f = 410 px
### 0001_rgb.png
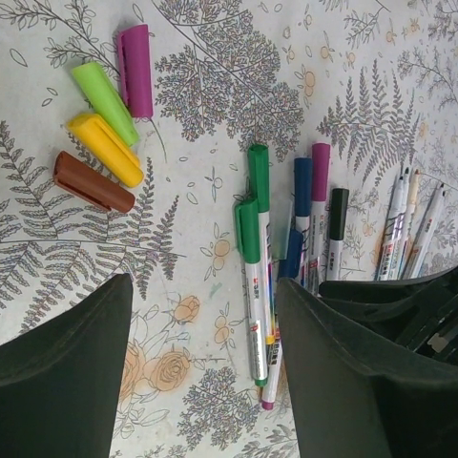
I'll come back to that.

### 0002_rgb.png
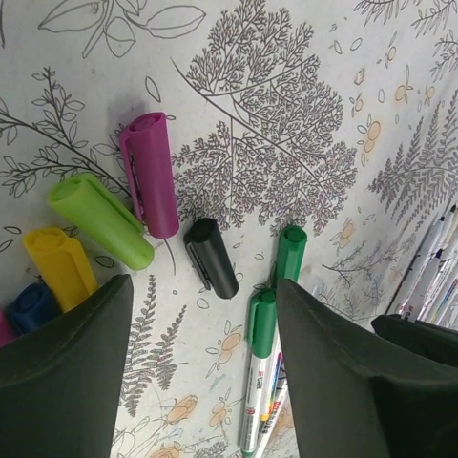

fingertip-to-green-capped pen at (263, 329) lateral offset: 3 centimetres right
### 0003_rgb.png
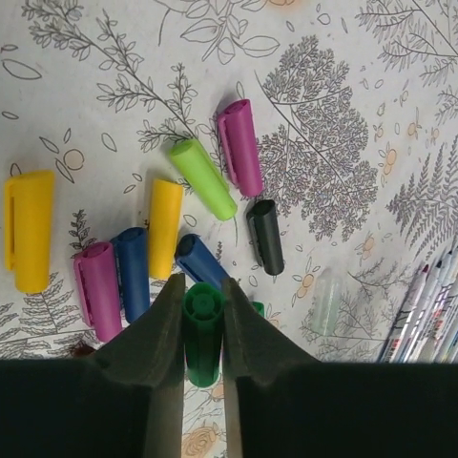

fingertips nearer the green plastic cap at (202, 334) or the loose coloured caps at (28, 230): the green plastic cap
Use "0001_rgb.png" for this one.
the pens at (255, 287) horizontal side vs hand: right
